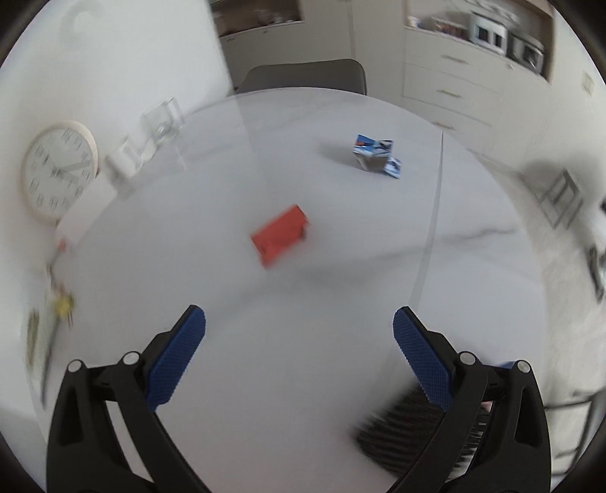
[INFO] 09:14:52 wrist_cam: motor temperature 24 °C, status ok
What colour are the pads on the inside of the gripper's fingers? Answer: Dark blue
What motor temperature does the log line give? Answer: 24 °C
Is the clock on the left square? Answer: No, the clock on the left is round.
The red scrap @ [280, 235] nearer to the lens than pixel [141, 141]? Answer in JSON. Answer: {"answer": true}
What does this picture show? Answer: A gripper is held over a pale table with a few small objects on it, in a room with cabinets and a chair.
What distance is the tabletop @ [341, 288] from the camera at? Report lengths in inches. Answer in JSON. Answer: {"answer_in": 10.2}
